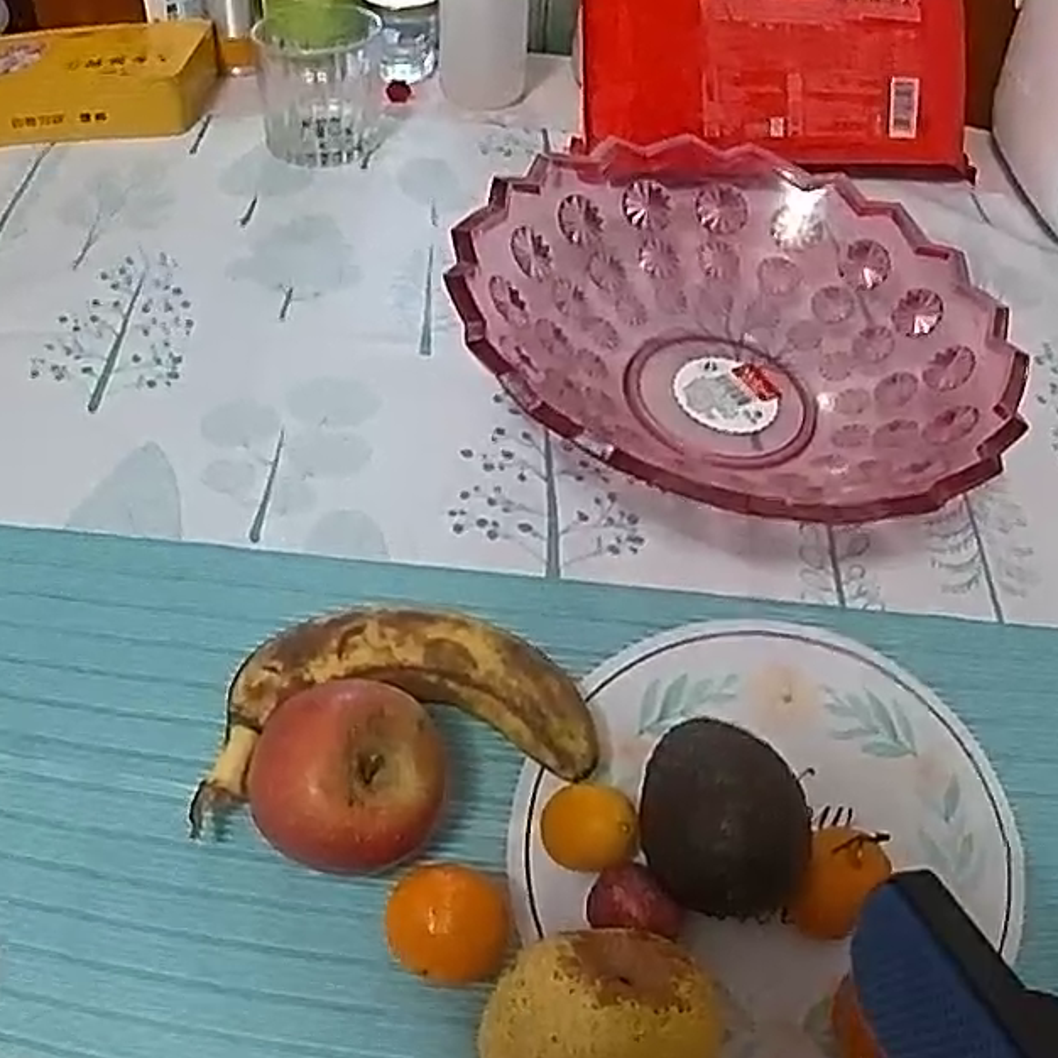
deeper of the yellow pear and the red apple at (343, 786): The red apple
